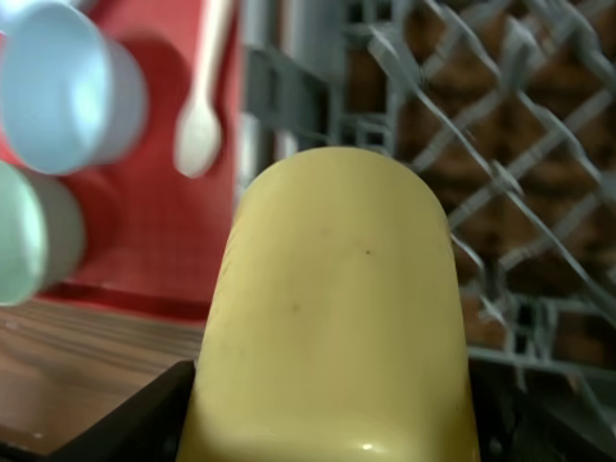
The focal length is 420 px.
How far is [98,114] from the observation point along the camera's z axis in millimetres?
342

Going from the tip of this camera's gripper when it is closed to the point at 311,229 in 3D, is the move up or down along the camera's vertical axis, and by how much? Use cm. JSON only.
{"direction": "up", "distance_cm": 3.5}

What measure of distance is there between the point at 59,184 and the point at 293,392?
0.358m

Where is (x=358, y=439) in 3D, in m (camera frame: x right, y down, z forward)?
(0.008, 0.033, 0.065)

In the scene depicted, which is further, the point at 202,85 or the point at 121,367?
the point at 121,367

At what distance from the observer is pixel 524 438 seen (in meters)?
0.066

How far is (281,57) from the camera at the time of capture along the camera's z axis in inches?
7.76

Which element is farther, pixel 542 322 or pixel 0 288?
pixel 0 288

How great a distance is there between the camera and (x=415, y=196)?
0.364 ft

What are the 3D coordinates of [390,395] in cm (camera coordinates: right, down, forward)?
(1.5, 3.0, 7.5)

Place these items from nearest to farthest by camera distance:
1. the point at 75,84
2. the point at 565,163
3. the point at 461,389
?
1. the point at 461,389
2. the point at 565,163
3. the point at 75,84

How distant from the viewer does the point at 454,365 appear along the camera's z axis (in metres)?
0.087

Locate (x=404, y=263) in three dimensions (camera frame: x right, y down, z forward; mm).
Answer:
(22, 7, 94)

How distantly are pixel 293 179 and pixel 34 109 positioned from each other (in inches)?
12.63

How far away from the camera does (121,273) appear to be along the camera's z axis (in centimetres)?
35.4

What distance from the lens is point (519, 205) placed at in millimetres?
229

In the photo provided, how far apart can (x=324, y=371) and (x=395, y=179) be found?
5.6 cm

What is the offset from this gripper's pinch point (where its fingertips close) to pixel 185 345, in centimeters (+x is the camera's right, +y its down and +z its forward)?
(-10.3, 5.7, 24.4)

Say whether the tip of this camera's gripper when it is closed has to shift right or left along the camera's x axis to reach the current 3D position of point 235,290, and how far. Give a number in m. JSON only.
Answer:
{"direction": "left", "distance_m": 0.021}

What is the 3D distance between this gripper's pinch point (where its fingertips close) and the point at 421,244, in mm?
39

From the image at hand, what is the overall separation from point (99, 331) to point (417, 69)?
0.336m

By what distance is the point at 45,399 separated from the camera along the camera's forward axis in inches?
16.20

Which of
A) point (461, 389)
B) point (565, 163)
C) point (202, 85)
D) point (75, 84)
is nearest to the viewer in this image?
point (461, 389)

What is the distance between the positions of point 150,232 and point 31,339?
0.191 metres

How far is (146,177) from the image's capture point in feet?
1.093

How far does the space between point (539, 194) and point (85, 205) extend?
347 mm

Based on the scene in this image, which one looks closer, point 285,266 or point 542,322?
point 285,266
